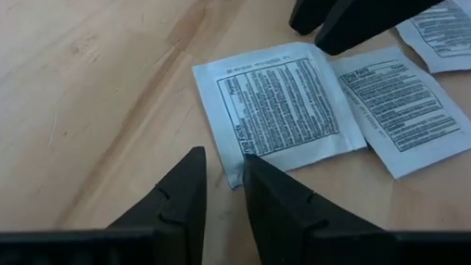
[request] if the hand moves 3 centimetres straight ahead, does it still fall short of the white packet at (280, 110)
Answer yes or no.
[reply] No.
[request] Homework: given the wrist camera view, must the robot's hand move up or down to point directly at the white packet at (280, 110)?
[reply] I'd say up.
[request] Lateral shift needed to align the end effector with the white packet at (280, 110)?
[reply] 2.2 centimetres to the right, more or less.
